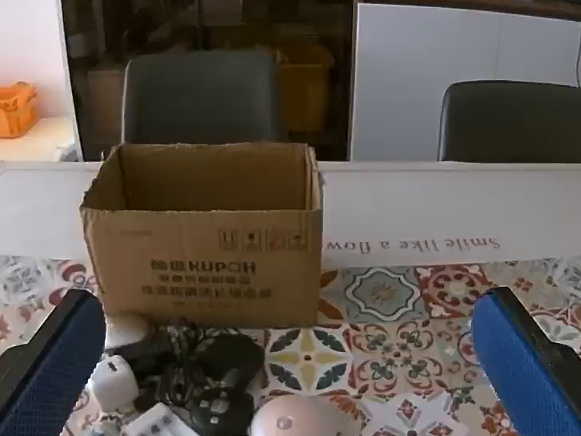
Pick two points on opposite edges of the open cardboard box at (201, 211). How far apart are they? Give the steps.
Real span ≈ 20.4 cm
Opposite edges: (201, 144), (201, 324)
Span in pixels = 324 - 144 = 180 px
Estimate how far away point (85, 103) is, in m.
1.458
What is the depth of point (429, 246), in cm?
64.5
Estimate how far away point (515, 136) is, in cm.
88.5
